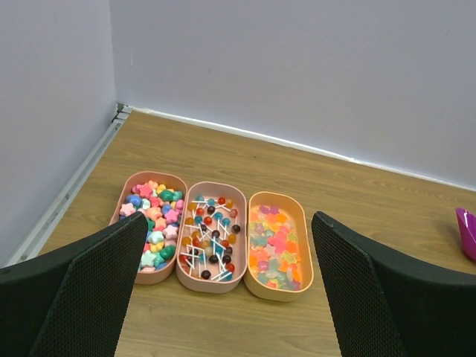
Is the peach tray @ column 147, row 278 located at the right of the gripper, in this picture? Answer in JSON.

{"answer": false}

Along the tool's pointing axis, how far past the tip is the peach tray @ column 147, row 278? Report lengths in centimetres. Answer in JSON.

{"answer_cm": 7.0}

